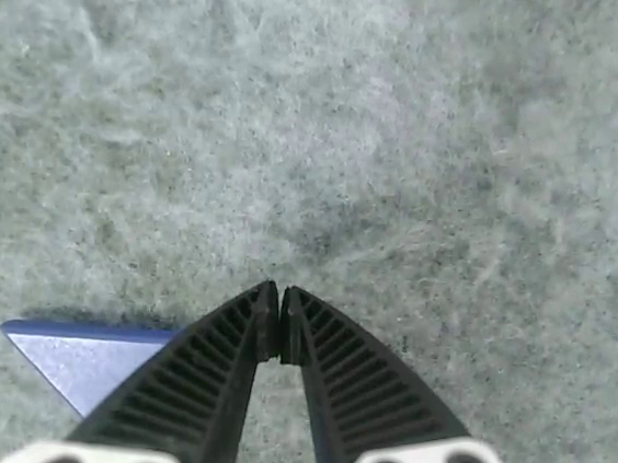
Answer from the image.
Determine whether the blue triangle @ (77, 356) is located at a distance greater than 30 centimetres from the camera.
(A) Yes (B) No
B

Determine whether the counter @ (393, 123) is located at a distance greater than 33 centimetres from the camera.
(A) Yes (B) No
B

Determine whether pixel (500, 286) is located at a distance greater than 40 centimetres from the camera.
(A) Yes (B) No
B

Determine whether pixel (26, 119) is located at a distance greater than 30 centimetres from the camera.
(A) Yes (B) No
B

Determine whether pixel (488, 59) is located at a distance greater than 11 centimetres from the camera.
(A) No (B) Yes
B

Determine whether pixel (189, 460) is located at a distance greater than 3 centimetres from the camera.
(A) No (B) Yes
B

